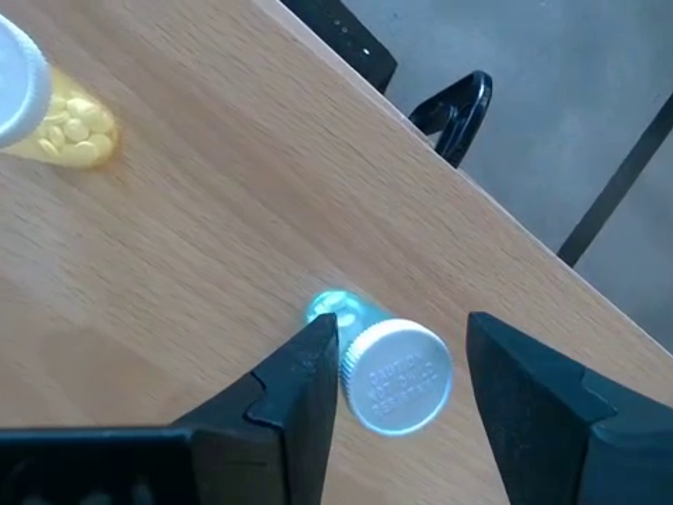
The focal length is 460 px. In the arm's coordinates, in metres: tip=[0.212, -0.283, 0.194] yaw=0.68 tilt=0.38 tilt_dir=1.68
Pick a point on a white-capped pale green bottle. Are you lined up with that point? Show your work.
White-capped pale green bottle: at (391, 372)
Going straight down, the gripper lands at: (411, 330)
Error right in the picture ≈ -0.009 m
Error up in the picture ≈ -0.006 m
Picture right, in the arm's axes = (cos(yaw), sin(yaw)) = (cos(0.68), sin(0.68)) = (0.778, 0.629)
Picture up, in the arm's axes = (-sin(yaw), cos(yaw)) = (-0.629, 0.778)
Move = error right × picture right + error up × picture up = -0.009 × (0.778, 0.629) + (-0.006) × (-0.629, 0.778) = (-0.003, -0.010) m
Target = tip + move = (0.212, -0.283) + (-0.003, -0.010) = (0.209, -0.293) m
Length of the move = √((-0.003)² + (-0.010)²) = 0.010 m
Lined up (within 0.02 m)? 0.010 < 0.02, so yes
